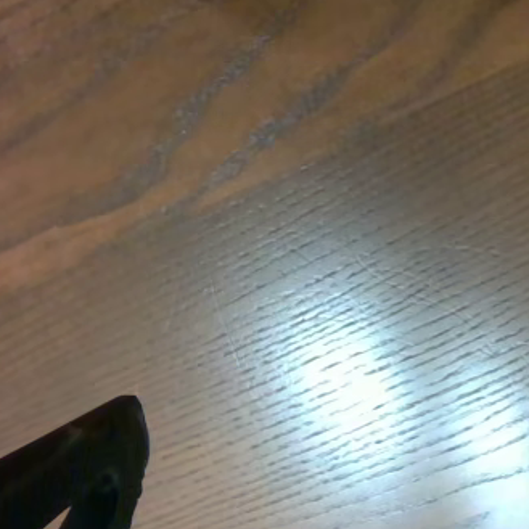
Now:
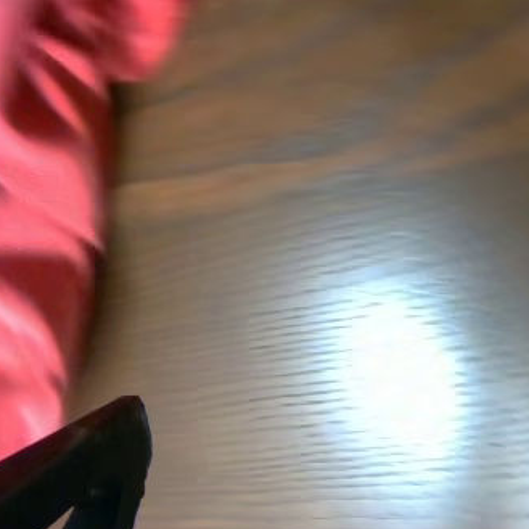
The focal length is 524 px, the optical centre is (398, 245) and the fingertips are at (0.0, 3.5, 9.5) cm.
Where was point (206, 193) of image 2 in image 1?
[20, 267]
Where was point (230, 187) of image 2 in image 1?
[42, 255]
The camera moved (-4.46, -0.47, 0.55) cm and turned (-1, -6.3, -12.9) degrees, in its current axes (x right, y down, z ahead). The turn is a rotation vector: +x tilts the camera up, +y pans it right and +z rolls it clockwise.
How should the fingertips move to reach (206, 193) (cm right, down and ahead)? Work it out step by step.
Same point in image 1: (20, 267)
Lens distortion: small
Without the rotation = (20, 267) rotated by (1, 6.3, 12.9) degrees = (106, 184)
Shift in x = 106 − 206 = -100 px
Pixels from centre = 106 − 398 = -292 px
Depth = (focal length × move right − pixels from centre × move ahead) / shift = (524 × (-4.46) − (-292) × 0.55) / (-100) = (-2337.04 − (-160.6)) / (-100) = -2176.44 / (-100) = 21.8 cm
Right of the camera = (x − centre x) × depth / focal length = (206 − 398) × 21.8 / 524 = -8.0 cm
Down from the camera = (y − centre y) × depth / focal length = (193 − 245) × 21.8 / 524 = -2.2 cm
From the fingertips = (right, down, depth) − fingertips = (-8.0, -2.2, 21.8) − (0.0, 3.5, 9.5) = (-8.0, -5.7, 12.3) cm
Would the fingertips close on that exact spot? no
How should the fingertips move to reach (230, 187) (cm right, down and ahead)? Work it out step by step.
Same point in image 1: (42, 255)
Lens distortion: small
Without the rotation = (42, 255) rotated by (1, 6.3, 12.9) degrees = (127, 177)
Shift in x = 127 − 230 = -103 px
Pixels from centre = 127 − 398 = -271 px
Depth = (focal length × move right − pixels from centre × move ahead) / shift = (524 × (-4.46) − (-271) × 0.55) / (-103) = (-2337.04 − (-149.05)) / (-103) = -2187.99 / (-103) = 21.2 cm
Right of the camera = (x − centre x) × depth / focal length = (230 − 398) × 21.2 / 524 = -6.8 cm
Down from the camera = (y − centre y) × depth / focal length = (187 − 245) × 21.2 / 524 = -2.3 cm
From the fingertips = (right, down, depth) − fingertips = (-6.8, -2.3, 21.2) − (0.0, 3.5, 9.5) = (-6.8, -5.8, 11.7) cm
Would the fingertips close on that exact spot? no
